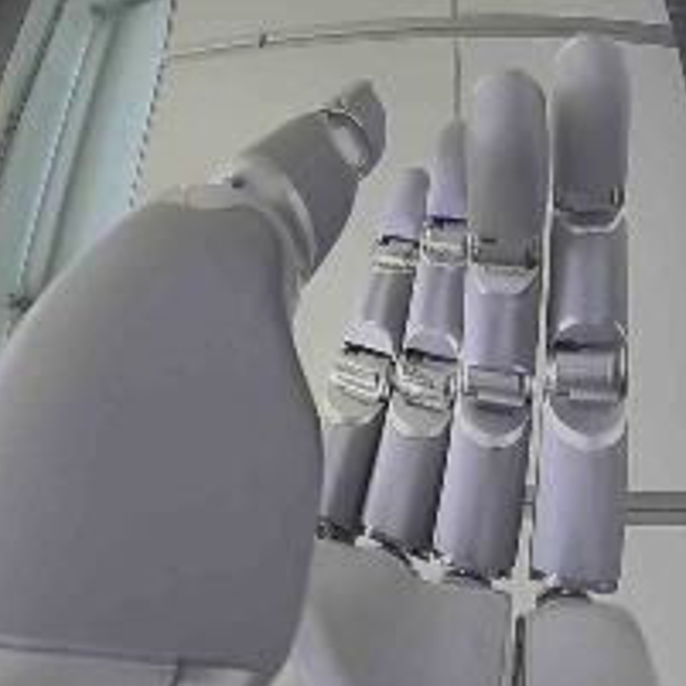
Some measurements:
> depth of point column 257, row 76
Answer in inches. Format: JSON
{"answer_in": 48.6}
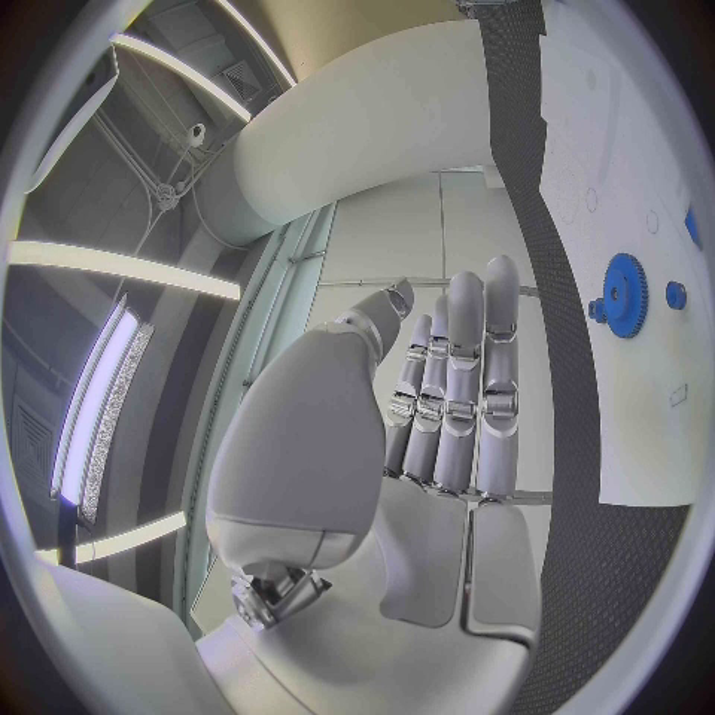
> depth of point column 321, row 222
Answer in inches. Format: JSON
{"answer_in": 81.3}
